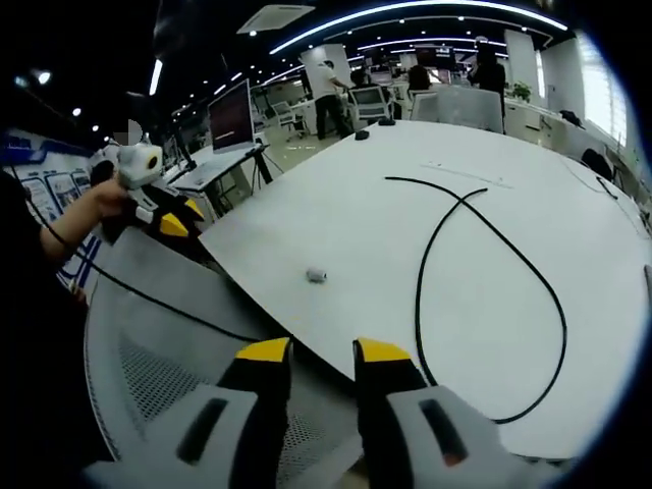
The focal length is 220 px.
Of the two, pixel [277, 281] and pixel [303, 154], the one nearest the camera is pixel [277, 281].
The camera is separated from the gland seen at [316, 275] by 14 inches.
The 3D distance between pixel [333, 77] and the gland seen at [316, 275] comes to 158 inches.
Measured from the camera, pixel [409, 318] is 11 inches away.
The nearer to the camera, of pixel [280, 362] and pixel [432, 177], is pixel [280, 362].
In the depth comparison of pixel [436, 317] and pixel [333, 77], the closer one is pixel [436, 317].
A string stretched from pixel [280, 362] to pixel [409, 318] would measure 9 inches.
